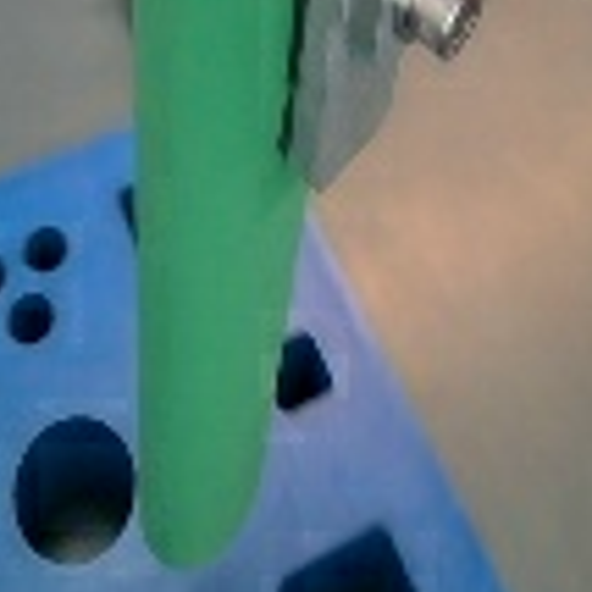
- point (157,190) vs point (80,41) farther: point (80,41)
- point (74,19) camera distance: 0.482 meters
- camera range to point (323,439): 0.321 meters
